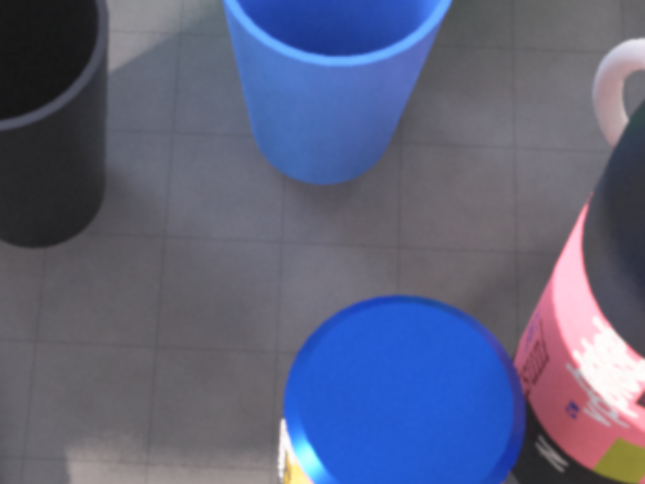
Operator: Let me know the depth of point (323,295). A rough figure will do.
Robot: Roughly 55 cm.
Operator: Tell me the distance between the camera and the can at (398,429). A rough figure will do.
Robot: About 41 cm from the camera.
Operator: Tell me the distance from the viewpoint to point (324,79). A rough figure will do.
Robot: It's roughly 48 cm from the lens.
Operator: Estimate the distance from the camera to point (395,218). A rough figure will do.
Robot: I'd estimate 57 cm.
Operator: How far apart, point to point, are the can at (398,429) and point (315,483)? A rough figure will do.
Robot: The distance is about 3 cm.
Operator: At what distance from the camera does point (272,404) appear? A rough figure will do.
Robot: Approximately 54 cm.
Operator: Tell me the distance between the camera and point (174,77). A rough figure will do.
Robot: That's 59 cm.
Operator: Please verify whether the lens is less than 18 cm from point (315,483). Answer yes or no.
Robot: No
